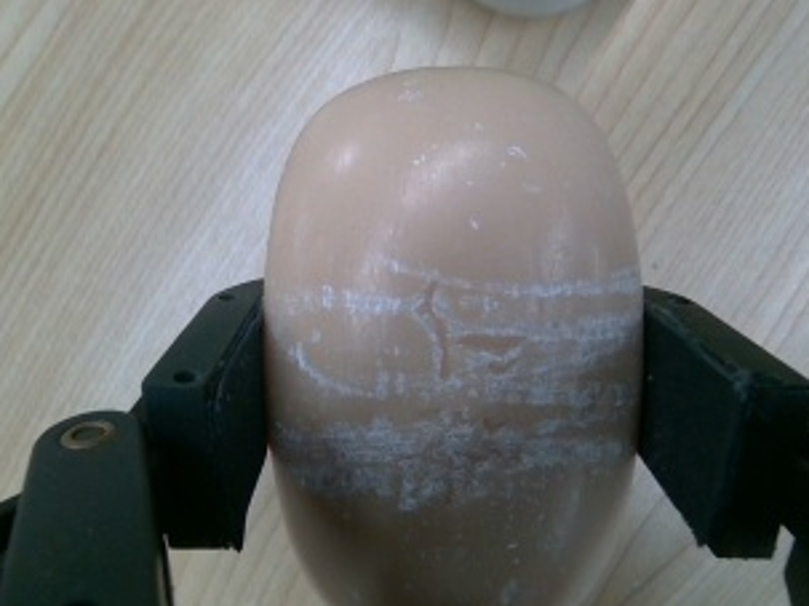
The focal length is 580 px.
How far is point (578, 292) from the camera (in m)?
0.069
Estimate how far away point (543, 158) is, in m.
0.070
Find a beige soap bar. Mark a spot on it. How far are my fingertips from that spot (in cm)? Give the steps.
Where the fingertips would meet: pixel (439, 325), depth ≈ 11.2 cm
Beige soap bar: pixel (455, 292), depth ≈ 6.7 cm
Forward = object depth − fingertip depth = 6.7 − 11.2 = -4.5 cm
Right of the fingertips ≈ -0.2 cm
Down from the fingertips ≈ -0.5 cm
Straight-line distance = √(forward² + right² + down²) = √((-4.5)² + (-0.2)² + (-0.5)²) = 4.5 cm
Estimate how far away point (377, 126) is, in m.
0.071
